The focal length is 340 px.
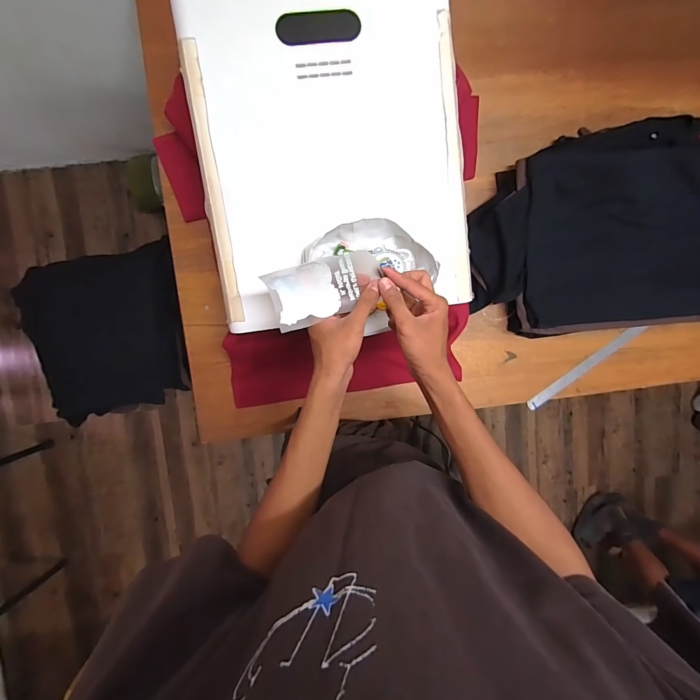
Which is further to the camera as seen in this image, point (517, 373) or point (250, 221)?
point (517, 373)

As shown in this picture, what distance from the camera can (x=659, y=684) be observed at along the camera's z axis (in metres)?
0.21

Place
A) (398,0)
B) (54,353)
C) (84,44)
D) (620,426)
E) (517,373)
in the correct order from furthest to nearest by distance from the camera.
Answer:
1. (620,426)
2. (84,44)
3. (54,353)
4. (517,373)
5. (398,0)

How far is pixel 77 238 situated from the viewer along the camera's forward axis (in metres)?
1.41

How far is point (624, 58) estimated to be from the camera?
0.70 metres

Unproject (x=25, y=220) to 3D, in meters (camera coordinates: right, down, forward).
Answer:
(-1.338, -0.536, 1.397)

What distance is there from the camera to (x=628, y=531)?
1516 millimetres

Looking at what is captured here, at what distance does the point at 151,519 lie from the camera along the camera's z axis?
151.6 centimetres

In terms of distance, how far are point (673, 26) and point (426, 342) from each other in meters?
0.94

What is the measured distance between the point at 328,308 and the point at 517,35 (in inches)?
29.55

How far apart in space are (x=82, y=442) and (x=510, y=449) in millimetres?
1914

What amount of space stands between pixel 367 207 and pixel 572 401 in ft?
5.07

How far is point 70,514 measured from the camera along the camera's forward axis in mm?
1486

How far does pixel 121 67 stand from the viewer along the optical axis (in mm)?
1376

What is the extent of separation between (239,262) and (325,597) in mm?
452

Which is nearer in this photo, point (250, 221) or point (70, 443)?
point (250, 221)

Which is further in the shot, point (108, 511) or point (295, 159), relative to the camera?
point (108, 511)

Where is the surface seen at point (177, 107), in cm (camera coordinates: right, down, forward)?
(-30.6, -43.0, 60.0)

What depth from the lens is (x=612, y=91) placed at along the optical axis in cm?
71.3

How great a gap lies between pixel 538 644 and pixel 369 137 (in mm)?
618

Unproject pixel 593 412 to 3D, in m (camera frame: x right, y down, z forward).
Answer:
(1.167, 0.298, 1.622)

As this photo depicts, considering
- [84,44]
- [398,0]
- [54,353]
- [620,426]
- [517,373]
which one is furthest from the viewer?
[620,426]

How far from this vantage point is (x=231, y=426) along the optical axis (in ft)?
2.34
